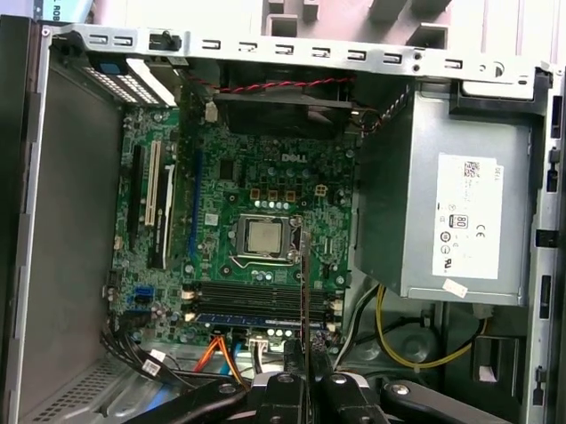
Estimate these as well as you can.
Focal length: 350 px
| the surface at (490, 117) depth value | 225 millimeters |
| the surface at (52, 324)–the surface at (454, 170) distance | 321 millimeters |
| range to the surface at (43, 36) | 217 millimeters |
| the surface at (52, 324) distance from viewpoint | 278 millimeters |
